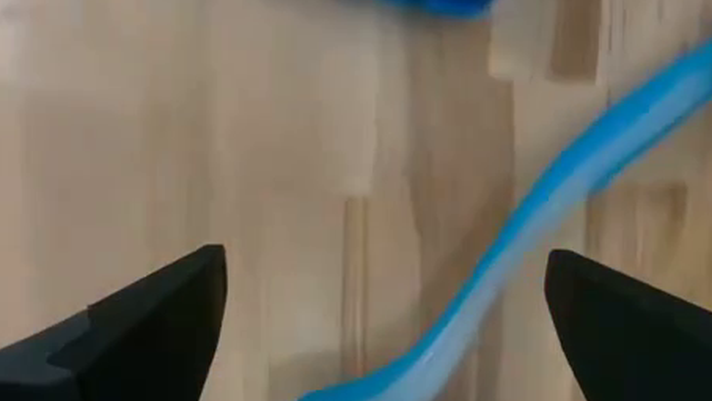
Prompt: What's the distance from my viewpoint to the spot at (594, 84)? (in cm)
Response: Around 20.3 centimeters.

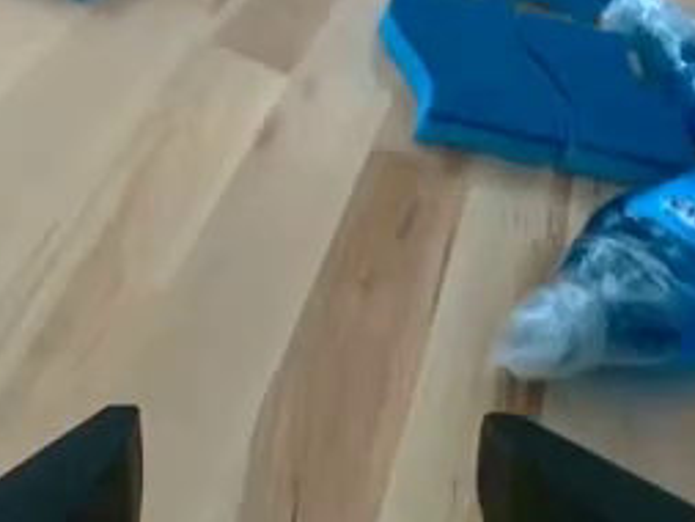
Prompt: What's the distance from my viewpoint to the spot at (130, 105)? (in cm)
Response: Around 35.0 centimeters.

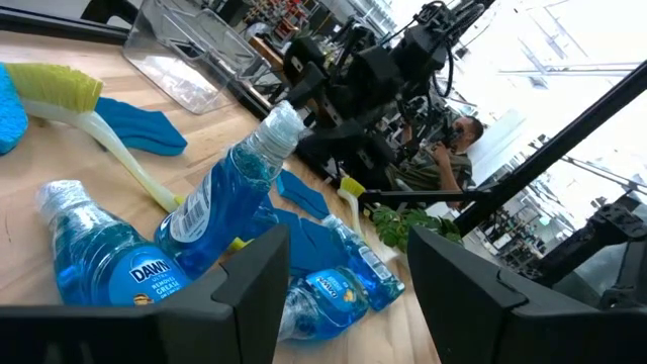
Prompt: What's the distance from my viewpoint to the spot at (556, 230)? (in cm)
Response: Around 379.5 centimeters.

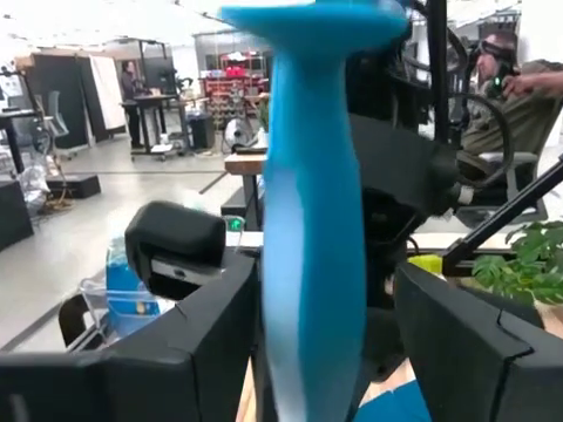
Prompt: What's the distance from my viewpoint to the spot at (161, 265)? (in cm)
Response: Around 18.1 centimeters.

